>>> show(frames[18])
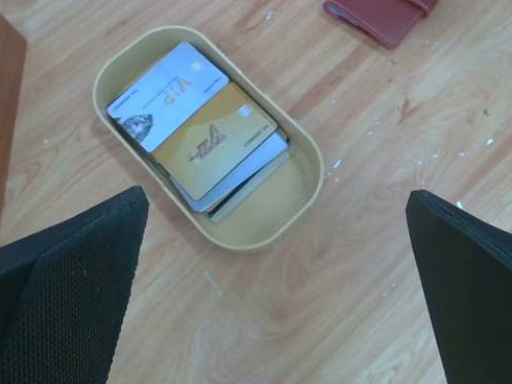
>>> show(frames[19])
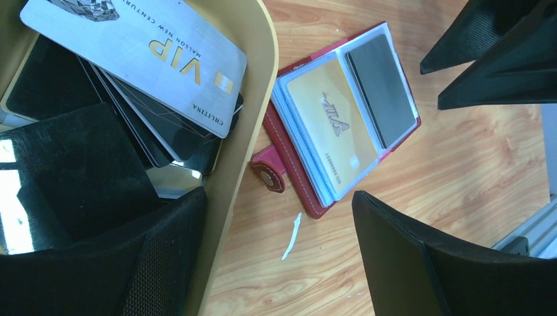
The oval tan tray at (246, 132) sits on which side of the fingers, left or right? left
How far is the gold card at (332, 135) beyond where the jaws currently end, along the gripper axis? approximately 0.063 meters
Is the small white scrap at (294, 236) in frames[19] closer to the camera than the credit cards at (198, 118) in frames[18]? yes
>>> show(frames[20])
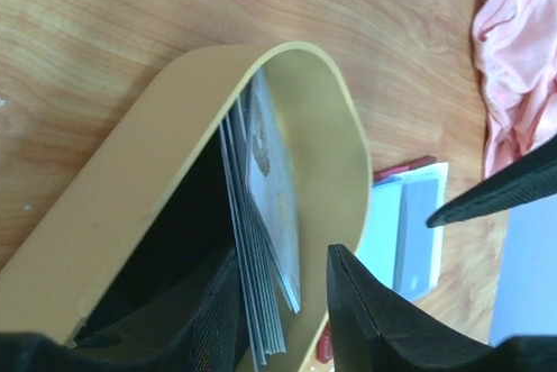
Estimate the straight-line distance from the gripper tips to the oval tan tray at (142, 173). approximately 0.052 meters
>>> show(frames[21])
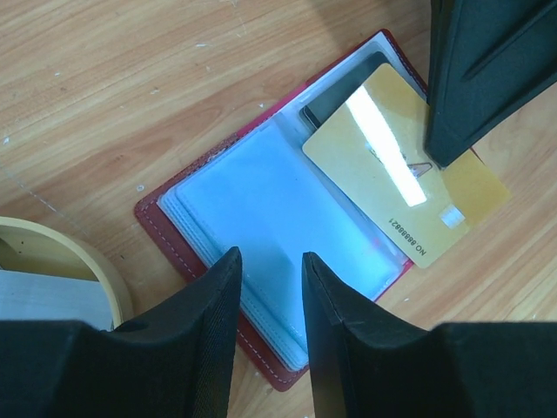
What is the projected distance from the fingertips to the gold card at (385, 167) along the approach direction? approximately 0.048 meters
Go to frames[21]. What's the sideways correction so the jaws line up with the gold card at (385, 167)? 0.052 meters right
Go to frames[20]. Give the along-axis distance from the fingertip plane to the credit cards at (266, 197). approximately 0.015 meters
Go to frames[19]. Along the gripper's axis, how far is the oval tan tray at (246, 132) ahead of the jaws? approximately 0.018 meters
